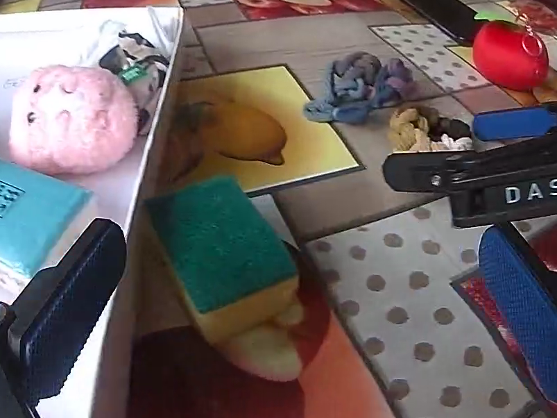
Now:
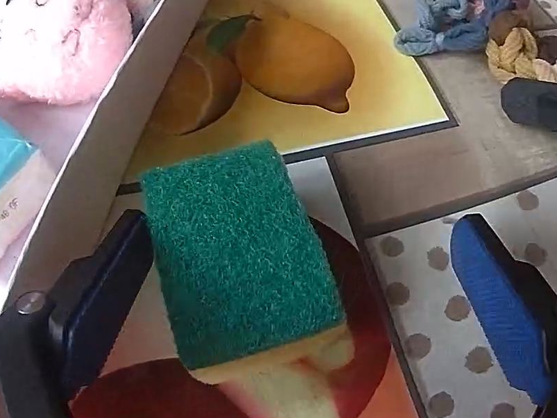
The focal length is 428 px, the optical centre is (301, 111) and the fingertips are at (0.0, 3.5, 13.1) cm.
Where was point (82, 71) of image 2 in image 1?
[112, 141]
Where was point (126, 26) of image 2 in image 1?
[135, 108]
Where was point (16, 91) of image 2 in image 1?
[49, 162]
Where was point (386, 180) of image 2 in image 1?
[315, 206]
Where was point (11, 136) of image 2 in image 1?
[69, 187]
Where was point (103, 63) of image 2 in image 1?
[126, 134]
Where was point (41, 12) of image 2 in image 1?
[71, 97]
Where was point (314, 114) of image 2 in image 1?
[259, 166]
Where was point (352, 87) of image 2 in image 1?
[285, 148]
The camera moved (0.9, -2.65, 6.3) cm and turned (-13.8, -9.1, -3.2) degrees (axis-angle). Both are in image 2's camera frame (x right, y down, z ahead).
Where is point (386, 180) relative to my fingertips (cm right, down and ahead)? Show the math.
Match in image 1: (315, 206)
Lens distortion: small
With the camera's turn undone = (315, 206) rotated by (13.8, 9.1, 3.2) degrees = (381, 104)
Disparity in y = 104 - 180 = -76 px
Pixels from centre = 104 - 111 = -7 px
Depth = (focal length * move down - pixels from centre * move ahead) / disparity = (428 * (-2.65) - (-7) * 6.3) / (-76) = (-1134.2 - (-44.1)) / (-76) = -1090.1 / (-76) = 14.3 cm
Right of the camera = (x - centre x) * depth / focal length = (386 - 301) * 14.3 / 428 = 2.8 cm
Down from the camera = (y - centre y) * depth / focal length = (180 - 111) * 14.3 / 428 = 2.3 cm
From the fingertips = (right, down, depth) - fingertips = (2.8, 2.3, 14.3) - (0.0, 3.5, 13.1) = (2.8, -1.2, 1.2) cm
Would the fingertips close on that exact spot? maybe
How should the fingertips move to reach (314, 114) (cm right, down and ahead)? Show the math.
Match in image 1: (259, 166)
Lens distortion: small
With the camera's turn undone = (259, 166) rotated by (13.8, 9.1, 3.2) degrees = (327, 62)
Disparity in y = 62 - 114 = -52 px
Pixels from centre = 62 - 111 = -49 px
Depth = (focal length * move down - pixels from centre * move ahead) / disparity = (428 * (-2.65) - (-49) * 6.3) / (-52) = (-1134.2 - (-308.7)) / (-52) = -825.5 / (-52) = 15.9 cm
Right of the camera = (x - centre x) * depth / focal length = (314 - 301) * 15.9 / 428 = 0.5 cm
Down from the camera = (y - centre y) * depth / focal length = (114 - 111) * 15.9 / 428 = 0.1 cm
From the fingertips = (right, down, depth) - fingertips = (0.5, 0.1, 15.9) - (0.0, 3.5, 13.1) = (0.5, -3.4, 2.8) cm
Would the fingertips close on that exact spot? no
